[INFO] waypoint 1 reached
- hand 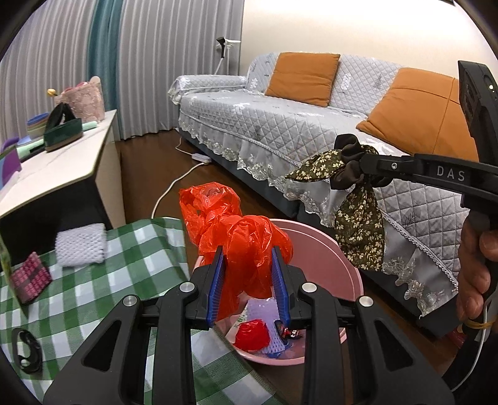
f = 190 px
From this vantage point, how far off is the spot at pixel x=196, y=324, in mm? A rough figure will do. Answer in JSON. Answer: {"estimate_mm": 63}
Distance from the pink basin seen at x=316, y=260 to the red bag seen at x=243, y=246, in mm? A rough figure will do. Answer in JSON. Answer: {"estimate_mm": 276}
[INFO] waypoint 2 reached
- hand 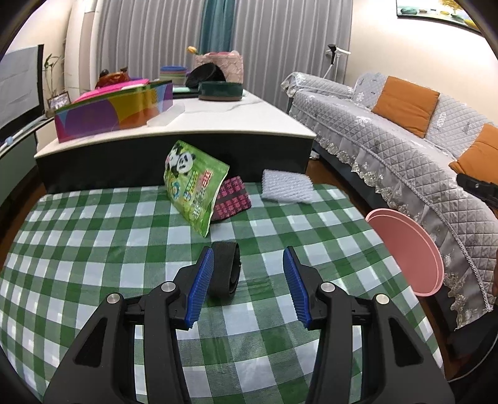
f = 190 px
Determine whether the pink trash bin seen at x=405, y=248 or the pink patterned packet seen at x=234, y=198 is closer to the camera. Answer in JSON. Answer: {"estimate": "pink patterned packet"}
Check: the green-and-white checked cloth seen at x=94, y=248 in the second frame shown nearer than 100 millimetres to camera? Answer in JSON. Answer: {"estimate": false}
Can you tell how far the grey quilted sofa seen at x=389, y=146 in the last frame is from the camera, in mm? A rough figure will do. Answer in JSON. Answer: {"estimate_mm": 613}
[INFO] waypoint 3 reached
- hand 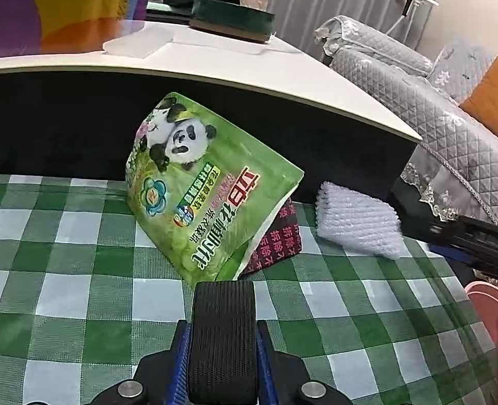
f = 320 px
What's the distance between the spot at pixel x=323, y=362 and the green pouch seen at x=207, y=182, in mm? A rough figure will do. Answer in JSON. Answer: {"estimate_mm": 129}
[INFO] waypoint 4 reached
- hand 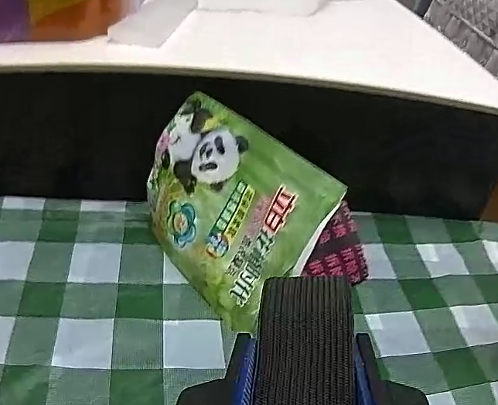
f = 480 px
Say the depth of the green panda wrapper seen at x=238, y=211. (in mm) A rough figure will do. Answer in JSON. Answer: {"estimate_mm": 246}
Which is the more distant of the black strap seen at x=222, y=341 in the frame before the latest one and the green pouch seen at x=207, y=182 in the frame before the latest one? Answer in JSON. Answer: {"estimate": "green pouch"}
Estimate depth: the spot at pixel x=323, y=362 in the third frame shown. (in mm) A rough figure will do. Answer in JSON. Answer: {"estimate_mm": 169}
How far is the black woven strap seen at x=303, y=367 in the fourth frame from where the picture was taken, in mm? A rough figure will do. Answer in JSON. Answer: {"estimate_mm": 107}
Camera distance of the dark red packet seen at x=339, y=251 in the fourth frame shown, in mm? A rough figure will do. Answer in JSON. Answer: {"estimate_mm": 279}
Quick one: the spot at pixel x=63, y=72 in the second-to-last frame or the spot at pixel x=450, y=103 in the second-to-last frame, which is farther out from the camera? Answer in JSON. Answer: {"estimate": "spot at pixel x=450, y=103 in the second-to-last frame"}
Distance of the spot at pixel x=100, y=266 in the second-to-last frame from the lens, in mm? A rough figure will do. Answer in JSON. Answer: {"estimate_mm": 180}
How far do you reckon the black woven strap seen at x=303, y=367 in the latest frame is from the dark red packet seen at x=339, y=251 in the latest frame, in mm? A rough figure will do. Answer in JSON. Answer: {"estimate_mm": 177}
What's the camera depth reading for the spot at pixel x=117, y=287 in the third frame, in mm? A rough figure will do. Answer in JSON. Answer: {"estimate_mm": 173}
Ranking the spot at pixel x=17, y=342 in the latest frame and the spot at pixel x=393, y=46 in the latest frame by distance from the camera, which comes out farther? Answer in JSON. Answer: {"estimate": "spot at pixel x=393, y=46 in the latest frame"}
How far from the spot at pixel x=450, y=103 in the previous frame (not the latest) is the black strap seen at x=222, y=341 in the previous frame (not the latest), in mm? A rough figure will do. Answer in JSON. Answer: {"estimate_mm": 1436}
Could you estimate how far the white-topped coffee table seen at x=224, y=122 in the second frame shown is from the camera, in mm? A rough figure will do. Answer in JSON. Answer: {"estimate_mm": 317}
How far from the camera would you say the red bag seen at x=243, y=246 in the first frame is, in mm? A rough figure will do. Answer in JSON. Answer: {"estimate_mm": 107}
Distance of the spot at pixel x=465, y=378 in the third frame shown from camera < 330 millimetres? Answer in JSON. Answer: {"estimate": true}
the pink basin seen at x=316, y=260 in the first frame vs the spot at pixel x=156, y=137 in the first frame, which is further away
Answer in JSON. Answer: {"estimate": "spot at pixel x=156, y=137 in the first frame"}
